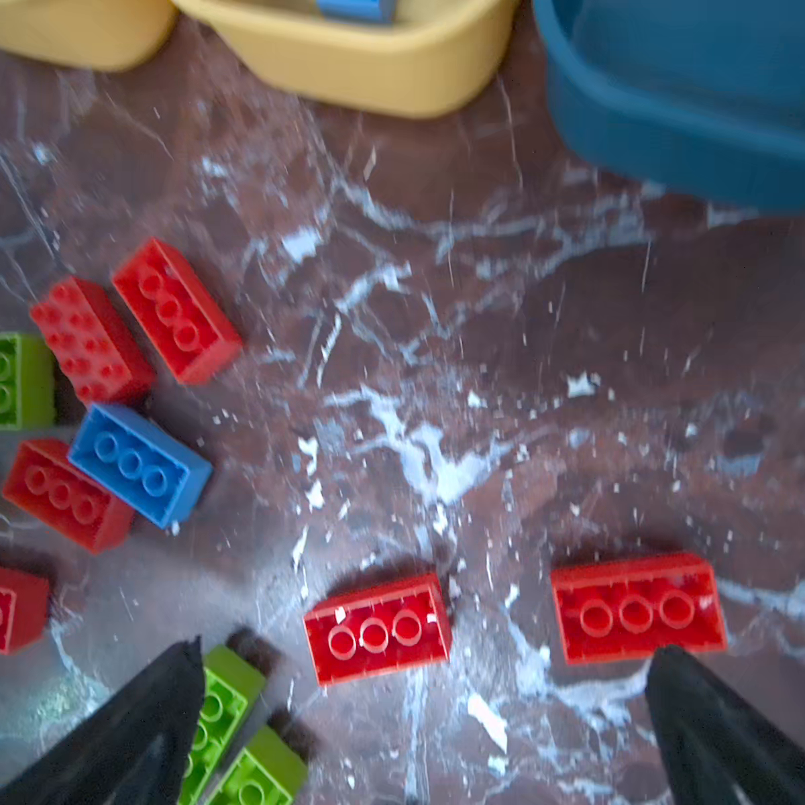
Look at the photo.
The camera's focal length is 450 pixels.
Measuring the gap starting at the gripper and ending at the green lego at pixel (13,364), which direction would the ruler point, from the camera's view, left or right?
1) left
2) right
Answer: 1) left
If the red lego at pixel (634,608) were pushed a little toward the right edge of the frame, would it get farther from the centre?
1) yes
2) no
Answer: 1) yes
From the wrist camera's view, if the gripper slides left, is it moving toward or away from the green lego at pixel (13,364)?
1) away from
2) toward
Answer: 2) toward
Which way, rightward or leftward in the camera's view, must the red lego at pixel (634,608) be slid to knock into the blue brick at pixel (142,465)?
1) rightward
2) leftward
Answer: 2) leftward
